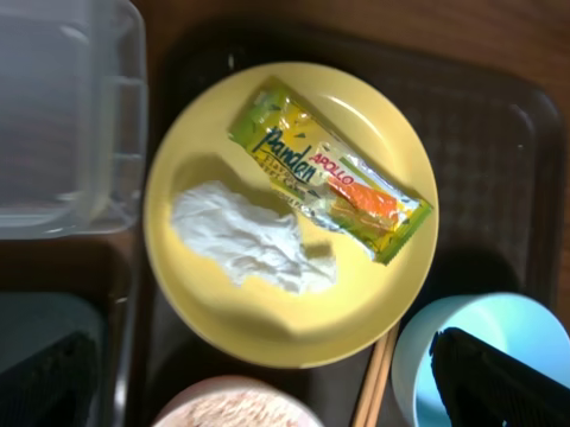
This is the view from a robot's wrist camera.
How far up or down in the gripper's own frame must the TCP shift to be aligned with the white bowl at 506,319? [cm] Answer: down: 11.2
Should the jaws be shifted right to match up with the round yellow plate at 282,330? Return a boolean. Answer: true
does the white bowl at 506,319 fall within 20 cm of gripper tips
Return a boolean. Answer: false
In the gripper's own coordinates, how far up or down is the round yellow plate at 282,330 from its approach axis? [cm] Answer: down: 10.6
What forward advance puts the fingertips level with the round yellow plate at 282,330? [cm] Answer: 12.1
